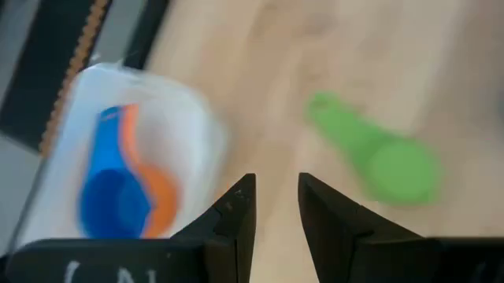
* **fingertip-to-green cup at (378, 153) lateral offset:** right 0.094 m
* **fingertip-to-basket at (193, 125) lateral offset:** left 0.078 m
* **camera depth of the basket at (193, 125):** 0.282 m
